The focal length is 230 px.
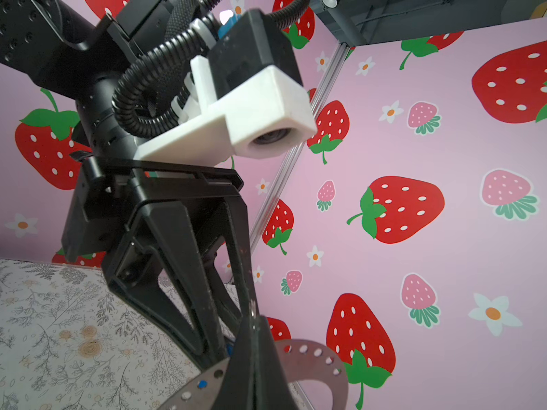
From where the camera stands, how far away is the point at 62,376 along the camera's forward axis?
36.6cm

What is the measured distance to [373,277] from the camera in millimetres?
601

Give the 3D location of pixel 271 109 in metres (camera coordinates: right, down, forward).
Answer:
(-0.001, -0.032, 0.082)

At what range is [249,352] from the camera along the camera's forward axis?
0.074 m

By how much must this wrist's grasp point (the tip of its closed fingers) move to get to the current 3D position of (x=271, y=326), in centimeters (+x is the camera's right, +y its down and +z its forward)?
(-0.2, 33.4, 69.1)

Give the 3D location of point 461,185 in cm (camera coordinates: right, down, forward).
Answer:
(39.8, -3.9, 52.4)

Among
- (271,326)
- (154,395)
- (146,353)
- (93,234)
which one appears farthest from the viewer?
(271,326)

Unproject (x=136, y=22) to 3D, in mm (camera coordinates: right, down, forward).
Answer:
(-93, -116, 145)

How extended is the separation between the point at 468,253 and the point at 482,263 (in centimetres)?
2.6

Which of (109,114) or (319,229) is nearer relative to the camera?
(109,114)

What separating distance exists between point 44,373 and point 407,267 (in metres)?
0.724

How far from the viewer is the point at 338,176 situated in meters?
0.754

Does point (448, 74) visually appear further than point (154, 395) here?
Yes

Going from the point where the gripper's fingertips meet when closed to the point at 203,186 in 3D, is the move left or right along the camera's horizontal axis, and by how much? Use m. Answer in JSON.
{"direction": "left", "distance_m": 0.033}

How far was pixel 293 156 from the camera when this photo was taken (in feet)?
2.944

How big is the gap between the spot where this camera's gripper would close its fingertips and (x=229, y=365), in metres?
0.027

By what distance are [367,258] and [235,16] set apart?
61.9 cm

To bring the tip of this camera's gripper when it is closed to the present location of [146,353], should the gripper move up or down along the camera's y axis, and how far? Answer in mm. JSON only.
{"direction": "down", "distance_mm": 252}

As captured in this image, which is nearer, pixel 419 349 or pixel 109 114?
pixel 109 114

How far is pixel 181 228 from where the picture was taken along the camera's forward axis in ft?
0.350

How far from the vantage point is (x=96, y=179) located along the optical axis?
9.3 cm

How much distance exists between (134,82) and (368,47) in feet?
3.011

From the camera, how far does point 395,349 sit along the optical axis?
0.529 m

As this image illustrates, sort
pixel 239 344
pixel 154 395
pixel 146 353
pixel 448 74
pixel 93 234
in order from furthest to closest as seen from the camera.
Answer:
pixel 448 74
pixel 146 353
pixel 154 395
pixel 93 234
pixel 239 344

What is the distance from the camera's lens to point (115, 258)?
0.116m

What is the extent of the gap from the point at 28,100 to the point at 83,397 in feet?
1.903

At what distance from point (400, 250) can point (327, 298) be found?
0.233 metres
